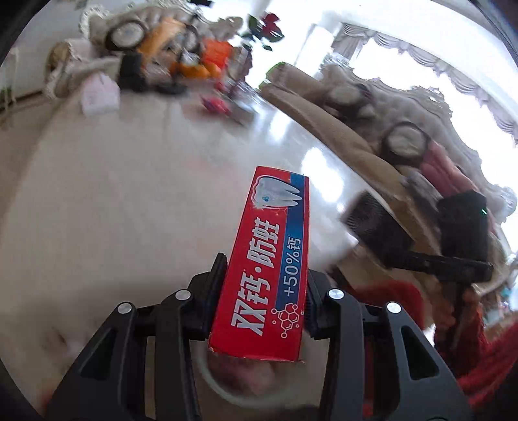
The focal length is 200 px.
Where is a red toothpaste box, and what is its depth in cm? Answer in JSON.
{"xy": [270, 265], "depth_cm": 7.8}
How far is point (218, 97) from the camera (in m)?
0.58
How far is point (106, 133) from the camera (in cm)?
24.7
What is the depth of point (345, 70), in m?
1.49
